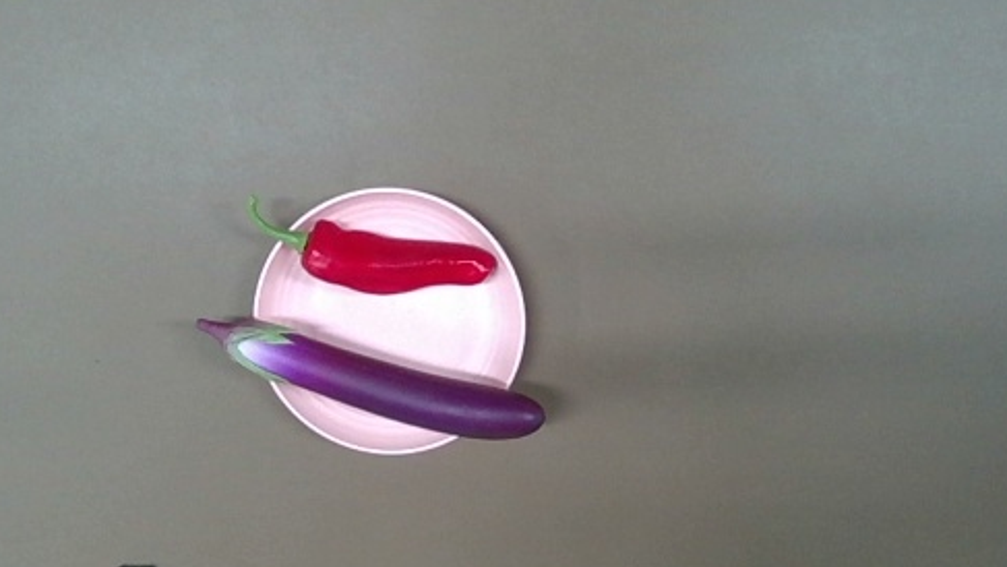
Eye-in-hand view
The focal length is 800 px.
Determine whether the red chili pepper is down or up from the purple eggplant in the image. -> up
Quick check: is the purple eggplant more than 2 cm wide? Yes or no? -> yes
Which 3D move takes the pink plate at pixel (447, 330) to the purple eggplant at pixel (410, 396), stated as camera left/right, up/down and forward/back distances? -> 2.6 cm left, 4.5 cm down and 4.3 cm back
